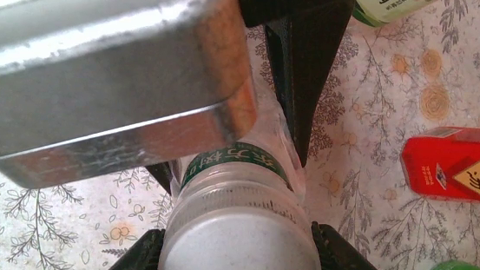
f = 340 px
- the 3d offset from hand to the green label at pixel x=240, y=152 in hand frame
Report lengths in cm. Leave out the unit. Positive means right and up and forward.
= (+0.1, +2.0, +1.6)
- Compute the distance from the fingertips to the white cap. Report lengths in cm. Leave out the unit.
= 2.2
